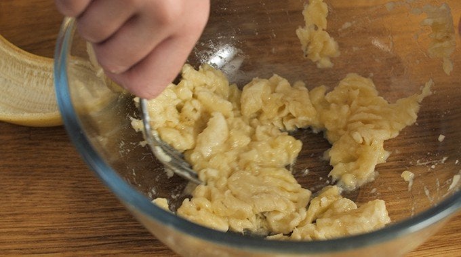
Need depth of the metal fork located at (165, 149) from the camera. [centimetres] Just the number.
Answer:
54
